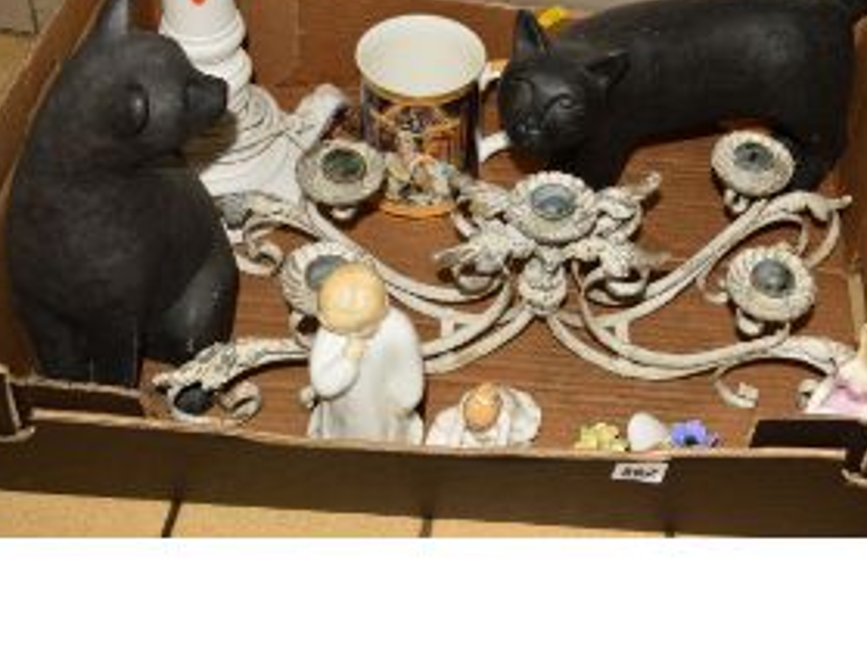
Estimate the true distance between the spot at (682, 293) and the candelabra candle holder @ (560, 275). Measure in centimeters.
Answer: About 14.4 centimeters.
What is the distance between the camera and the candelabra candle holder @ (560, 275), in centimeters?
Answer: It's 115.7 centimeters away.
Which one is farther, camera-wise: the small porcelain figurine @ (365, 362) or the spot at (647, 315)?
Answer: The spot at (647, 315), I'd say.
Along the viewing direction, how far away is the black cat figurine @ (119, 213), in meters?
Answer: Roughly 1.089 meters from the viewpoint.
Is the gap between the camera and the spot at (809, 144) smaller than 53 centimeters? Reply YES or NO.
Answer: NO
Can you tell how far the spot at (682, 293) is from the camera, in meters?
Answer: Looks like 1.284 meters.
